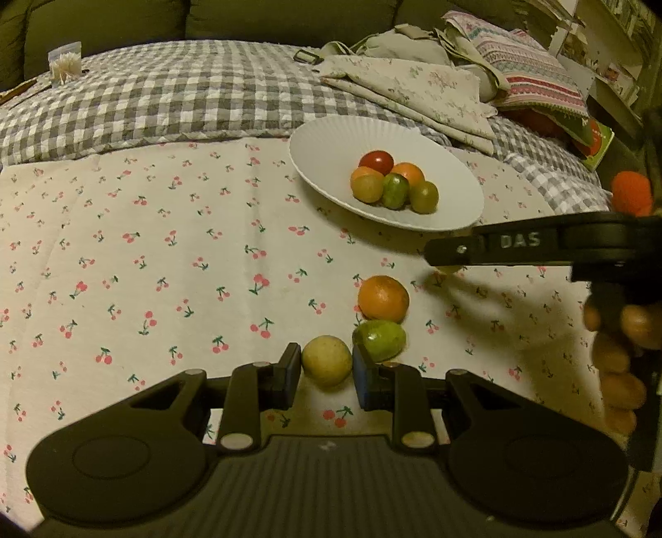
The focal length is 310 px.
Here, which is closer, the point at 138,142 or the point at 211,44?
the point at 138,142

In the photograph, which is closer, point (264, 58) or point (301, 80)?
point (301, 80)

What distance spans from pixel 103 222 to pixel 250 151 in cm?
17.7

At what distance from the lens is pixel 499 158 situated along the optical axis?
1.451ft

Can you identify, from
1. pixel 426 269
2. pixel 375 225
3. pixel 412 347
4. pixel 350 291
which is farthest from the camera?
pixel 375 225

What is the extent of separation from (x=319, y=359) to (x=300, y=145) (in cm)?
23.3

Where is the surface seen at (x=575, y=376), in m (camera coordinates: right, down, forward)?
(0.241, 0.095, 0.215)

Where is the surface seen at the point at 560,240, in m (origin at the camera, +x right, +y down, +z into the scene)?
(0.110, -0.018, 0.114)

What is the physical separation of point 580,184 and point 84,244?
0.686 m

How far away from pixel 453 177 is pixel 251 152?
23.4 centimetres

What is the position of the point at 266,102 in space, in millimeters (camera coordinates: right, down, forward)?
(-77, -223, 341)

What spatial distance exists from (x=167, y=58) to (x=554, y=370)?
73.6 centimetres

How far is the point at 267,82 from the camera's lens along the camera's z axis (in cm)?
35.6

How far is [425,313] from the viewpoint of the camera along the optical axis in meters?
0.234

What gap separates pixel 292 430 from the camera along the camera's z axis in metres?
0.163

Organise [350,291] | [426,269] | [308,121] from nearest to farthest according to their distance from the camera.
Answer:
[350,291], [426,269], [308,121]

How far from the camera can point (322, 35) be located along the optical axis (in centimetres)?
62.4

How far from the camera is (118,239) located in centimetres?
22.3

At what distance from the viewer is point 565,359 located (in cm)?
22.6

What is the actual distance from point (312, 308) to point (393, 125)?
28.1cm

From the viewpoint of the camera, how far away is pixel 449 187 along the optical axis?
0.322 m

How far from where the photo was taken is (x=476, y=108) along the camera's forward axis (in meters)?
0.451

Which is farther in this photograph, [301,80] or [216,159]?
[301,80]
